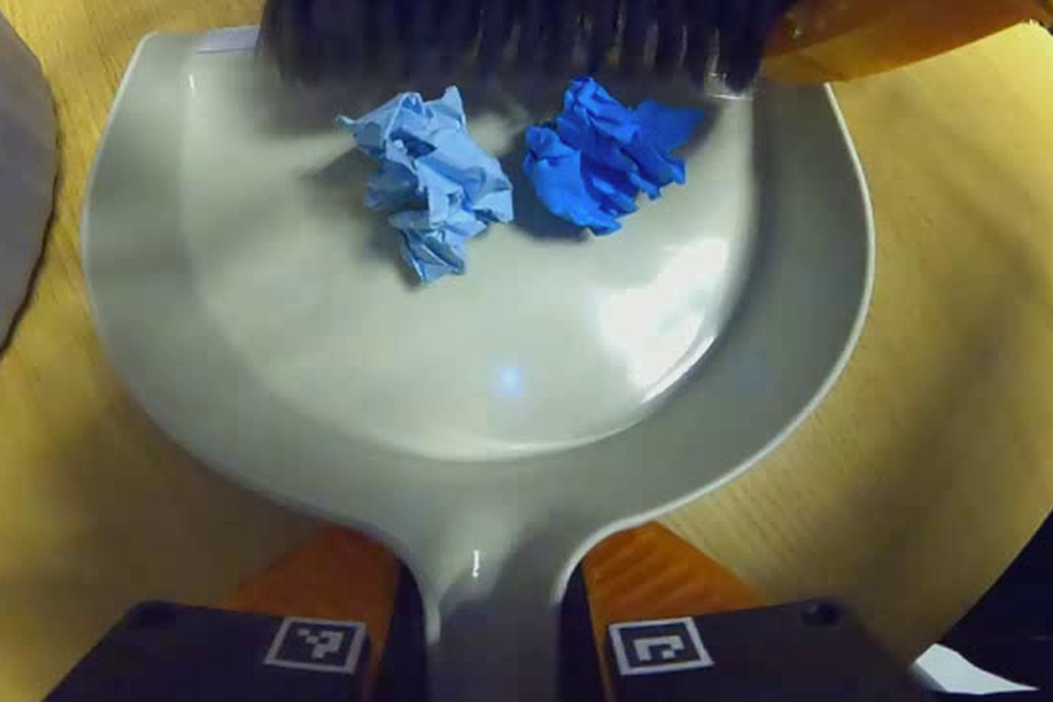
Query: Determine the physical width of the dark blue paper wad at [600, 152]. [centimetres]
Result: About 4 centimetres, judging by the image.
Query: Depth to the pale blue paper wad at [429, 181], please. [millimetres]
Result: It's 133 millimetres away.
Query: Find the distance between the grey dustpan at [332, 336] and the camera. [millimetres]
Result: Depth: 147 millimetres.
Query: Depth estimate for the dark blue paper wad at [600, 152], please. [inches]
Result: Depth: 5 inches.
